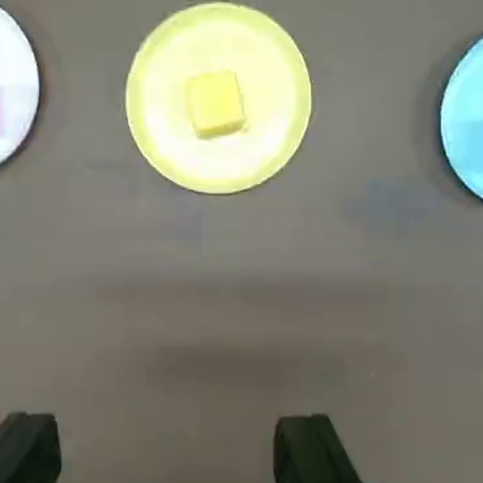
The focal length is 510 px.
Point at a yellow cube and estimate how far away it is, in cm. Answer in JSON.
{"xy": [214, 97], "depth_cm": 49.5}
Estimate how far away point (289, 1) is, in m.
0.504
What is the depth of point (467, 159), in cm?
51.0
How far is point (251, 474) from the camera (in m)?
0.568
